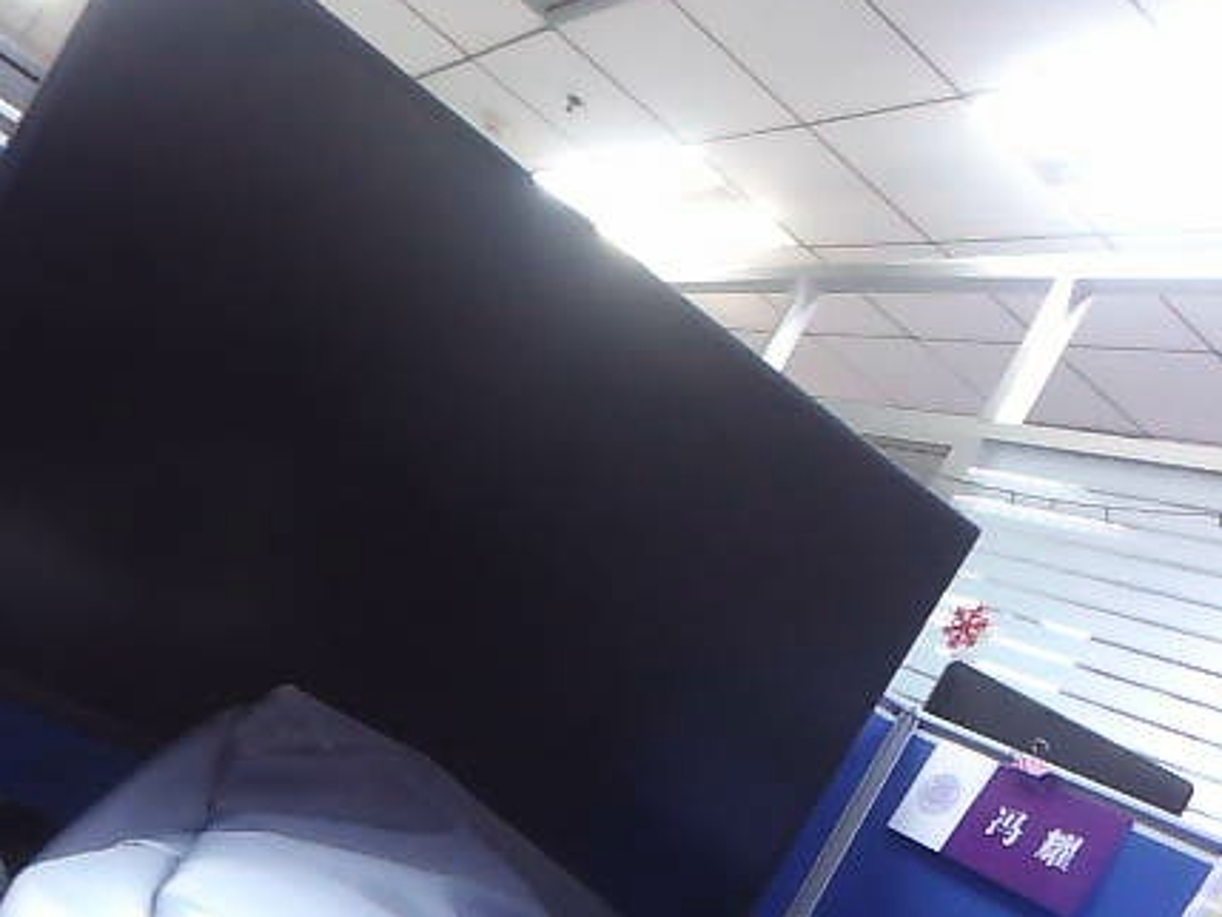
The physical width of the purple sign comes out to 0.107 m.
